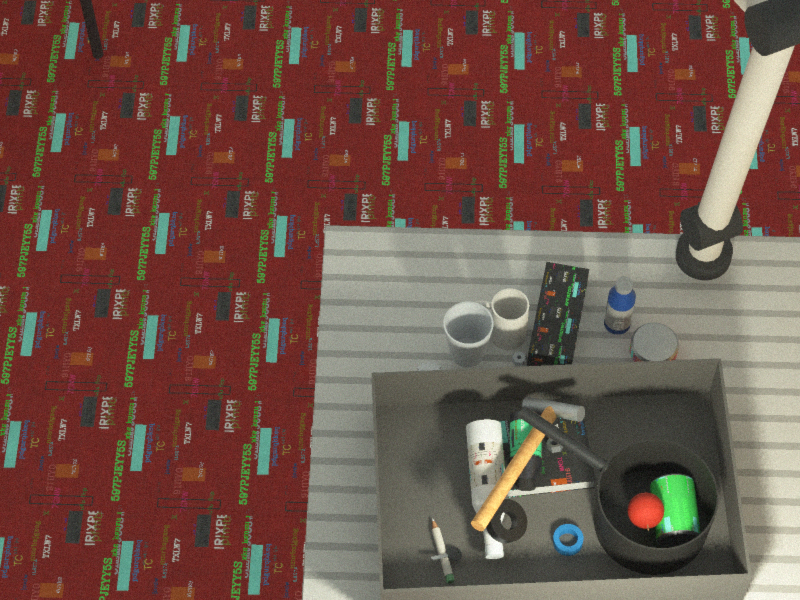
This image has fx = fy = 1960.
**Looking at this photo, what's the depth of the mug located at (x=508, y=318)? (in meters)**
The mug located at (x=508, y=318) sits about 3.53 meters away.

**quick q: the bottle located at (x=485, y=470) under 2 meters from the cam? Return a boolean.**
false

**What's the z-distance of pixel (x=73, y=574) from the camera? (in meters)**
4.25 meters.

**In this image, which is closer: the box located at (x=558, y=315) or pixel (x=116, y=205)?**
The box located at (x=558, y=315) is closest.

